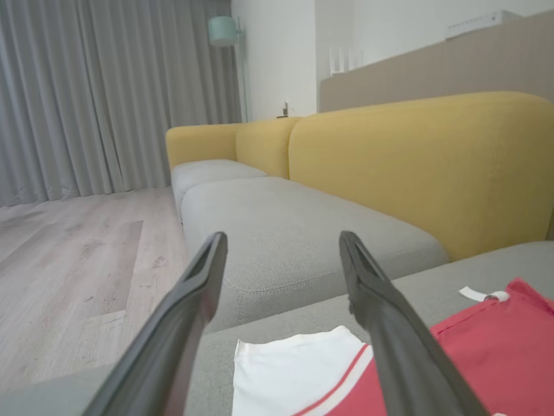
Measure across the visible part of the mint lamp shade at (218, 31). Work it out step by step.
Physical span ≈ 28.0 cm
Endpoints: (208, 31), (237, 31)
Span in pixels = 237 - 208 = 29 px
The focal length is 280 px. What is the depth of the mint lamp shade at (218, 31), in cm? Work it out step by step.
Depth = focal length * physical span / span in pixels = 280 * 28.0 / 29 = 270.3 cm
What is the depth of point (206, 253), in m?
0.093
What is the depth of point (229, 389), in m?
0.265
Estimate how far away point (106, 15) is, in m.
2.735
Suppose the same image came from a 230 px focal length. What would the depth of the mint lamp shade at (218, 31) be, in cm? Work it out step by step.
Depth = focal length * physical span / span in pixels = 230 * 28.0 / 29 = 222.1 cm
